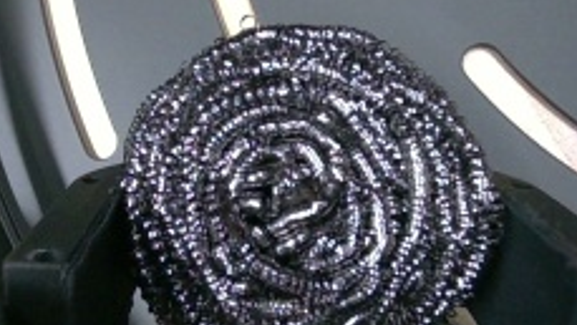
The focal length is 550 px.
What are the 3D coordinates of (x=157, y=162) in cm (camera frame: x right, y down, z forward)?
(-1.7, 0.0, 7.0)

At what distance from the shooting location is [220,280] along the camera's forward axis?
67mm

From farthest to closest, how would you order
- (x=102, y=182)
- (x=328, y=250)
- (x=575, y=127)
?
(x=575, y=127), (x=102, y=182), (x=328, y=250)

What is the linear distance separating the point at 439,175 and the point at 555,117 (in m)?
0.062

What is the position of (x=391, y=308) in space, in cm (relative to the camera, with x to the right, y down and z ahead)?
(1.2, 1.8, 6.8)

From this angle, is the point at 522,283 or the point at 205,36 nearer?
the point at 522,283

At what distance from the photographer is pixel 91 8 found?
12.8 cm

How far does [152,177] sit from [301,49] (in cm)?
2.5

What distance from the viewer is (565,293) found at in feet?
0.224

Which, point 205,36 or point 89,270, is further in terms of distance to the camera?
point 205,36

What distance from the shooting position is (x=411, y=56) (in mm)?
122

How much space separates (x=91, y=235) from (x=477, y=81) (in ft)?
0.284

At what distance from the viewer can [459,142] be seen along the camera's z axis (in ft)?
0.231

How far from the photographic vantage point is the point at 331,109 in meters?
0.069

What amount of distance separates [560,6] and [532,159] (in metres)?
0.033

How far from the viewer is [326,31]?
0.073 metres

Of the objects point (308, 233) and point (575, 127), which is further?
point (575, 127)

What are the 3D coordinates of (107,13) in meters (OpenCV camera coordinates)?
(-0.044, -0.036, 0.128)

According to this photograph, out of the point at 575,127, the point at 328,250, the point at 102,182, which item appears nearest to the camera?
the point at 328,250

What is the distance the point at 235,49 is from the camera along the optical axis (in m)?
0.072

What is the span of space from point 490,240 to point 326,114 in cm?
2.7

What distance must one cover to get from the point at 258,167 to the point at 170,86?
0.017 m

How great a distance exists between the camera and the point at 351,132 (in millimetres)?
69
